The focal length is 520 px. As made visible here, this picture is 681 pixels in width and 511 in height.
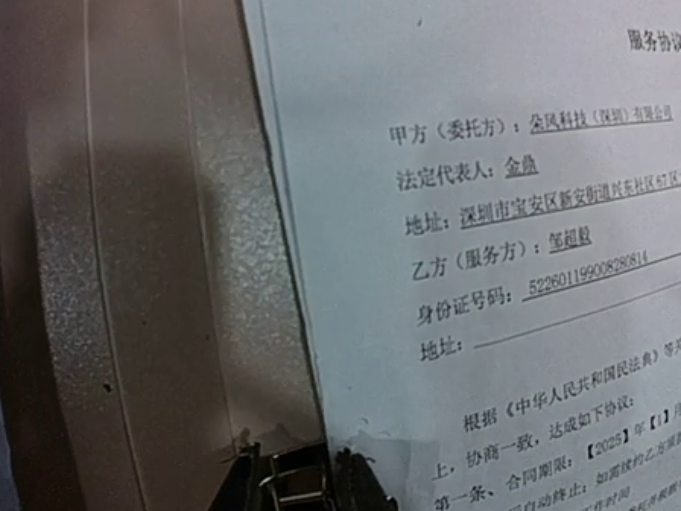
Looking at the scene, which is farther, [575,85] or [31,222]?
[575,85]

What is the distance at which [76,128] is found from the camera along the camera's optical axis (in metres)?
0.093

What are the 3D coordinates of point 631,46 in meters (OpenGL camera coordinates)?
(0.083, 0.056, -0.122)

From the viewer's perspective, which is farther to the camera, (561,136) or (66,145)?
(561,136)

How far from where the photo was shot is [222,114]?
9.9cm

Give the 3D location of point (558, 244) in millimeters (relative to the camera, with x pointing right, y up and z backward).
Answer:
(51, 2, -115)

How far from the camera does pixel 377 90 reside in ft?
0.349

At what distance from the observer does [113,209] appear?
94 millimetres

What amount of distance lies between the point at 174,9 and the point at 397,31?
0.163 feet

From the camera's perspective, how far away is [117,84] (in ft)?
0.312

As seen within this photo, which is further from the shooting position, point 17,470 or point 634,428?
point 634,428

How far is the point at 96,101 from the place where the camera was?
94 millimetres

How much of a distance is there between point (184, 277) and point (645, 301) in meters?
0.111

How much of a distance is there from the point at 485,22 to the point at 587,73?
0.102ft

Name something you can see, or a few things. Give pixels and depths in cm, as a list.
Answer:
- creased tan folder (140,274): 9.5 cm
- white sheet (519,228): 11.3 cm

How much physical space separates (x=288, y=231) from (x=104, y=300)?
0.127 feet

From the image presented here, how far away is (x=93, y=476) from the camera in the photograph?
9.2 cm

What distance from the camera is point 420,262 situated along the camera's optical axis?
10.7 centimetres
